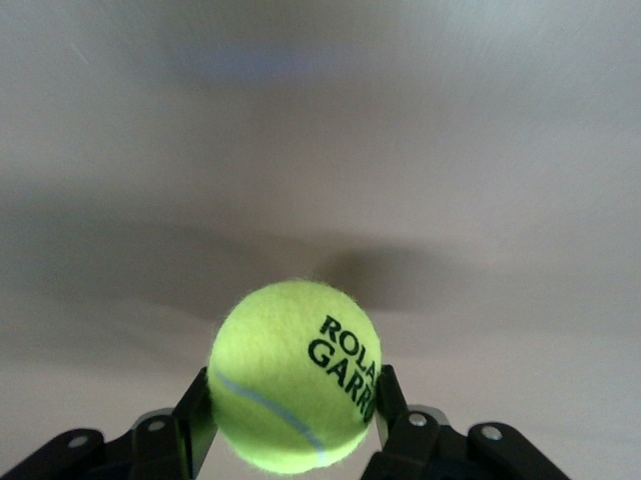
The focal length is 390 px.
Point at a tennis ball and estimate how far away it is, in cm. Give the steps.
Position in the image: (294, 365)
Opposite edges: (209, 364), (373, 388)
Size in pixels = √((373 − 209)² + (388 − 364)²) = 166 px
Real size ≈ 5.9 cm
Distance = focal length × real size ÷ size in pixels = 390 × 5.9 ÷ 166 = 13.9 cm
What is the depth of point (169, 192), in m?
0.172
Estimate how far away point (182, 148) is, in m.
0.161
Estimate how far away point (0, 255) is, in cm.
19.8
